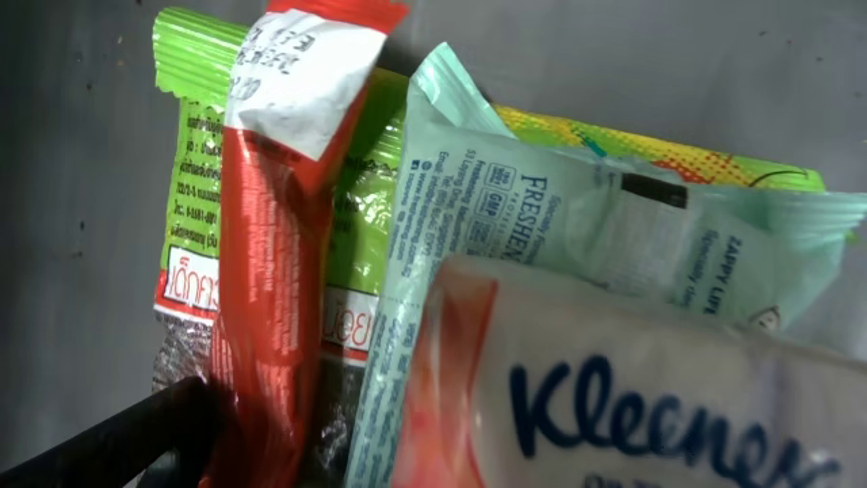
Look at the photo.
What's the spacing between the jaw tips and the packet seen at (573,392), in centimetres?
5.0 centimeters.

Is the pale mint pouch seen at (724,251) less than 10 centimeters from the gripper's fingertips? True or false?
True.

